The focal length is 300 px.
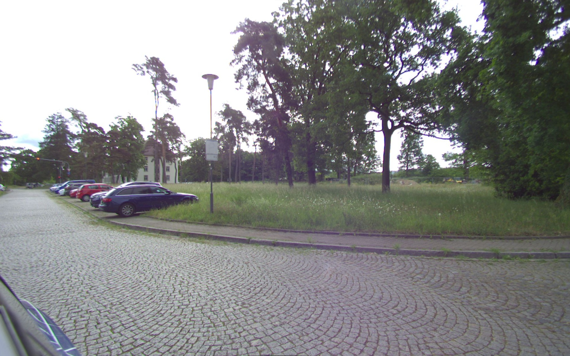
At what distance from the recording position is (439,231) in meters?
7.90

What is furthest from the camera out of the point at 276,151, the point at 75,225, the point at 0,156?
the point at 0,156

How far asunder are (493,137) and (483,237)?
1379 cm

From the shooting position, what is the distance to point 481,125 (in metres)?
13.8

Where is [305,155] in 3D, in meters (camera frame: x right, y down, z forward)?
(3.19, -2.67, 37.05)

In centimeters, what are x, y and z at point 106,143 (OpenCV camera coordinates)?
(-3826, -723, 6519)

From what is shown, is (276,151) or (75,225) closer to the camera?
(75,225)

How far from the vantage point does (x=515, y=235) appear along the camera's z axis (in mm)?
7644

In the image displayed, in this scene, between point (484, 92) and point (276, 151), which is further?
point (276, 151)

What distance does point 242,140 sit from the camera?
77.1m

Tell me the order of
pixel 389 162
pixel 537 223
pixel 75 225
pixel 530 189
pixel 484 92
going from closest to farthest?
pixel 484 92, pixel 537 223, pixel 75 225, pixel 530 189, pixel 389 162

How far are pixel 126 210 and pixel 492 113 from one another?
17329 mm

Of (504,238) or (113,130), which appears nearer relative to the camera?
(504,238)

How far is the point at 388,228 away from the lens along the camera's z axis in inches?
325

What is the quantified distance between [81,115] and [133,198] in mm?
78757

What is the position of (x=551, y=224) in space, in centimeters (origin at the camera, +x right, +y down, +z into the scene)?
(771, 131, 843)

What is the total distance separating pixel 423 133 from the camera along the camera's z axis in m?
22.8

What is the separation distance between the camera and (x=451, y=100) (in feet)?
37.5

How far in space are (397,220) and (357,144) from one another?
20225 mm

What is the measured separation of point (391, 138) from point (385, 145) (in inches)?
26.1

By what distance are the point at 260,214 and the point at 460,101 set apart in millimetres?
9707

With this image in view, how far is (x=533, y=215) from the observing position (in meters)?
10.1

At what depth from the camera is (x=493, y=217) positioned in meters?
10.2
